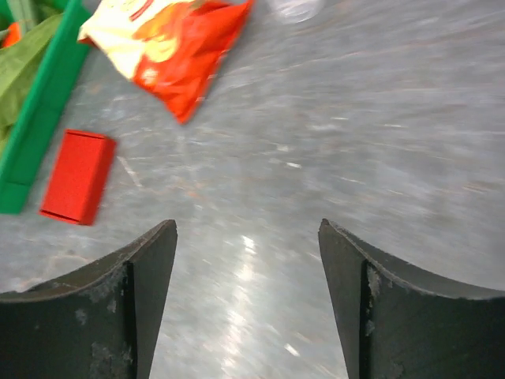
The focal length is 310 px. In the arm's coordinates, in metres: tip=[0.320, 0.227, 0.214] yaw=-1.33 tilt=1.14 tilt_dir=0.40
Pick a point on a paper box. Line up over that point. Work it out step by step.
Paper box: pixel (77, 176)
Going straight down, the gripper lands at: (310, 246)
Offset right in the image: about -0.316 m
Offset up in the image: about 0.104 m
Image right, in the arm's axes = (cos(yaw), sin(yaw)) = (cos(-1.33), sin(-1.33)) = (0.238, -0.971)
Image up, in the arm's axes = (-sin(yaw), cos(yaw)) = (0.971, 0.238)
Move = offset right * image right + offset up * image up = -0.316 * (0.238, -0.971) + 0.104 * (0.971, 0.238) = (0.026, 0.332) m
Target = tip + move = (0.320, 0.227) + (0.026, 0.332) = (0.346, 0.559) m
Length of the move = sqrt(0.026^2 + 0.332^2) = 0.333 m
Already lined up (within 0.02 m)? 0.333 >= 0.02, so no
